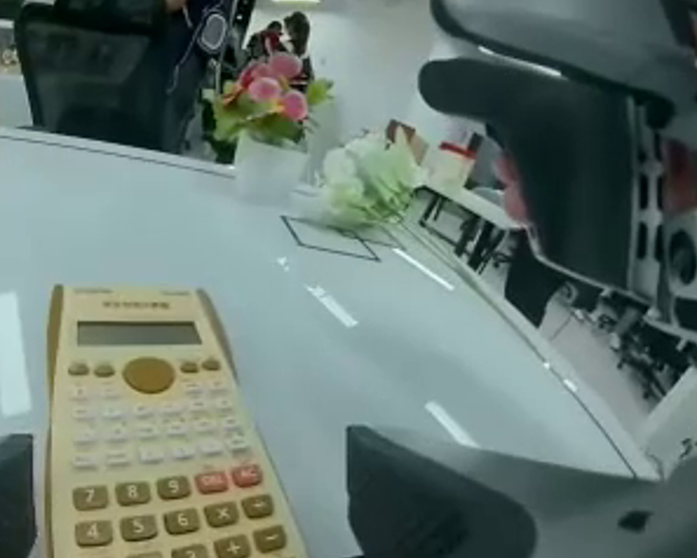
* **sensor-to-spot at pixel <280, 301> distance:** 23.4 centimeters
* **the spot at pixel <414, 116> depth from viewpoint:** 494.1 centimeters
* **range the spot at pixel <280, 301> to the calculator at <160, 467>:** 15.0 centimeters
* **the calculator at <160, 467> z distance from camera:** 9.1 centimeters
